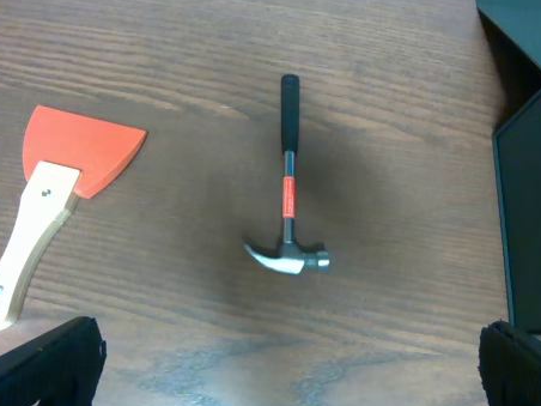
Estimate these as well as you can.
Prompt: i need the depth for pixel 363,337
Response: 28.7 cm

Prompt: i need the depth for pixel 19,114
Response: 34.9 cm

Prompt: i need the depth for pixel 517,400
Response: 7.9 cm

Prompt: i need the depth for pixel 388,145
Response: 34.4 cm

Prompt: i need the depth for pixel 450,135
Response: 34.9 cm

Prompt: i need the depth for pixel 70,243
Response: 31.0 cm

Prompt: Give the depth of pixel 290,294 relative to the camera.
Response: 29.8 cm

